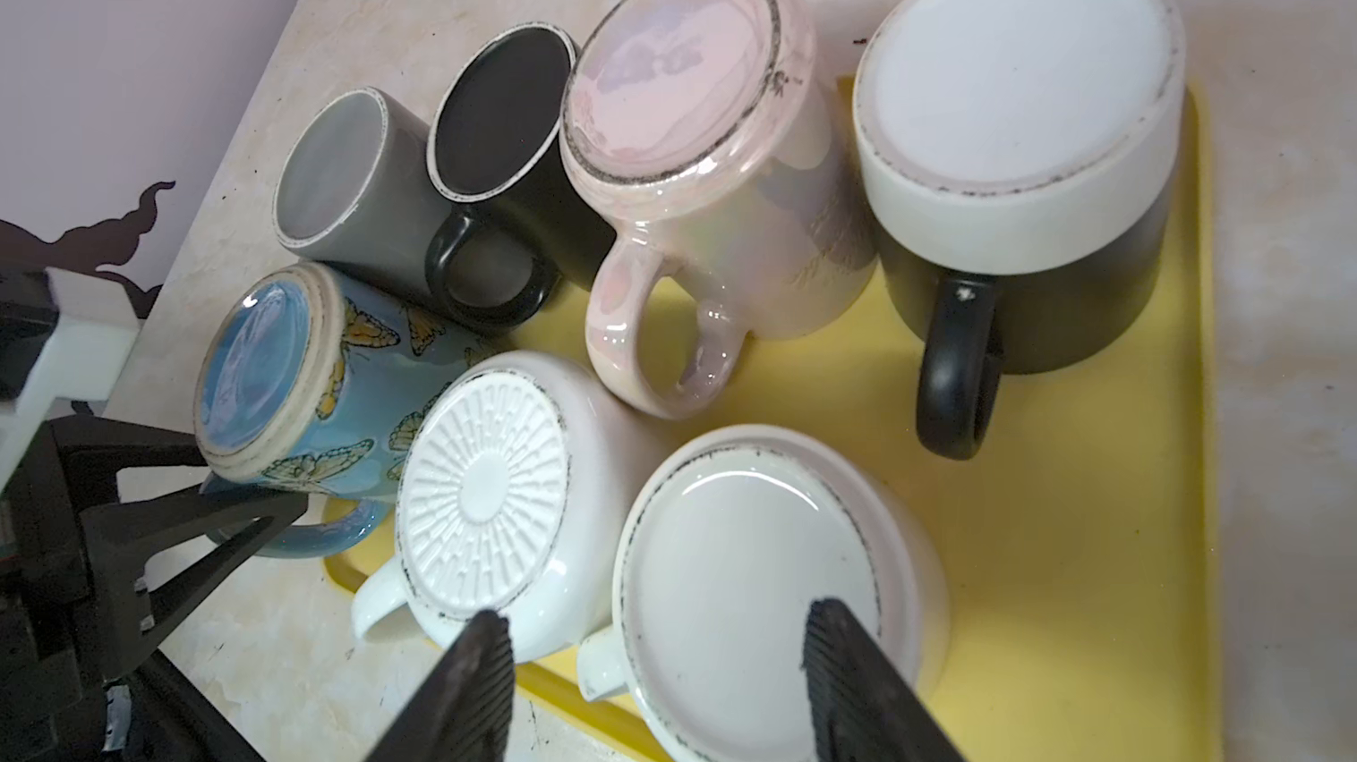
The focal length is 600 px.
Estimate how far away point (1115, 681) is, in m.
0.171
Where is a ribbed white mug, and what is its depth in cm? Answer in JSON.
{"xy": [485, 500], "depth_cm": 19.5}
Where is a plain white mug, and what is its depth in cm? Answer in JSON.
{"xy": [731, 527], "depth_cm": 15.9}
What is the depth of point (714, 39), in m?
0.171
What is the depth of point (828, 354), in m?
0.244
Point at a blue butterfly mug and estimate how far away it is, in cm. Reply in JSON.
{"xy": [342, 379], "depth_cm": 22.6}
